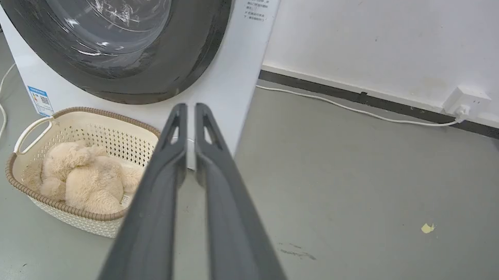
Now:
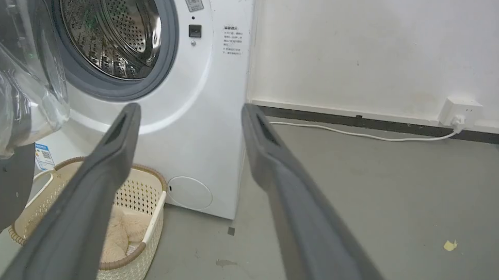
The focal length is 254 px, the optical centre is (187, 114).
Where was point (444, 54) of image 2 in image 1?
[465, 41]
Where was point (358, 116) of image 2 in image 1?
[363, 92]
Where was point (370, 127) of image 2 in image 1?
[372, 105]
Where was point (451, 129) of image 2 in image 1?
[453, 118]
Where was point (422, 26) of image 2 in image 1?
[451, 7]
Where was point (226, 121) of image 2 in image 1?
[236, 91]
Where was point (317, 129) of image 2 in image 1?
[319, 102]
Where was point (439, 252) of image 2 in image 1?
[416, 233]
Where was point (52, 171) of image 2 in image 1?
[51, 119]
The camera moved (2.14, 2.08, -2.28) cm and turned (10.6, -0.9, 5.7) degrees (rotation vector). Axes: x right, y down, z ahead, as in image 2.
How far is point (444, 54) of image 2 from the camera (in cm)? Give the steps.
Same point in image 1: (465, 41)
Lens distortion: too large to triangulate
Estimated depth ~ 76.3 cm
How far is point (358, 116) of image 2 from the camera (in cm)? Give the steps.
Same point in image 1: (363, 92)
Lens distortion: small
Corrected for the turn = (363, 92) rotated by (-10.6, 0.9, -5.7) degrees = (367, 121)
Disparity in x = 367 - 358 = 9 px, too small to triangulate
Estimated depth ~ 93.1 cm
